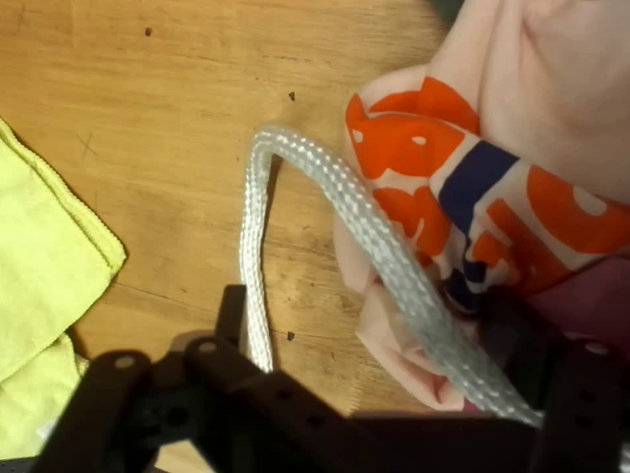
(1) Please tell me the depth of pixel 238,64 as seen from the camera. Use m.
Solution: 0.262
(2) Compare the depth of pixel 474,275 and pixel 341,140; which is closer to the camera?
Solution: pixel 474,275
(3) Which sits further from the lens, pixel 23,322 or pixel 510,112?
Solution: pixel 23,322
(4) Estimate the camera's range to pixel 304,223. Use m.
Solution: 0.280
